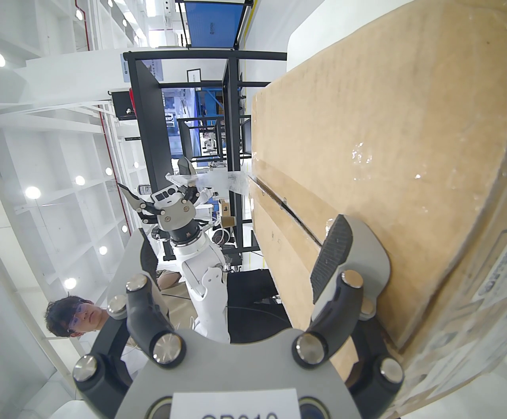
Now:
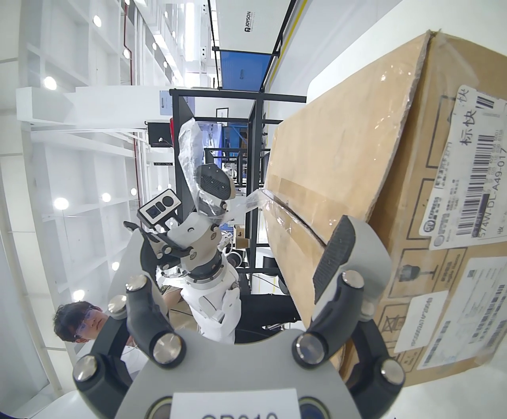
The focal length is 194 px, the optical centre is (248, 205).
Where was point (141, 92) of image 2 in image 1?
[101, 58]
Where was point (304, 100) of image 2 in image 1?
[284, 58]
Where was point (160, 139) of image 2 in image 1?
[127, 110]
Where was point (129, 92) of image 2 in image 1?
[87, 59]
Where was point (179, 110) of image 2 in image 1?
[138, 77]
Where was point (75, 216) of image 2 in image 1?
[50, 204]
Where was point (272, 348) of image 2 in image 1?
on the gripper
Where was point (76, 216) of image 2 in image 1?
[51, 203]
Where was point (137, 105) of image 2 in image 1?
[97, 73]
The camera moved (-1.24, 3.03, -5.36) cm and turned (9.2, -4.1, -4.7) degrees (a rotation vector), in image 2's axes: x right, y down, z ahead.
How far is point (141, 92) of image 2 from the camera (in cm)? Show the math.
Same point in image 1: (101, 58)
Lens distortion: too large to triangulate
Depth by eye: about 304.1 cm
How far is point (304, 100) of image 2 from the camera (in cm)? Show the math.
Same point in image 1: (284, 58)
Lens distortion: too large to triangulate
Depth by eye: about 71.0 cm
